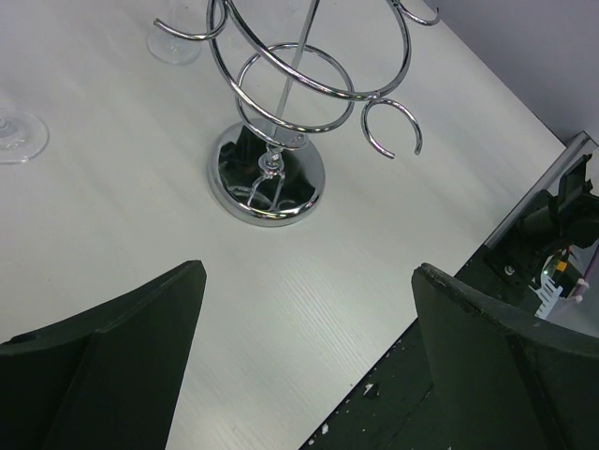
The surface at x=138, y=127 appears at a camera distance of 439 mm.
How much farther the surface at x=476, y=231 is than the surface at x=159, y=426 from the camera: 421 mm.
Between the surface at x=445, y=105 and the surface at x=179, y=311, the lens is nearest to the surface at x=179, y=311.
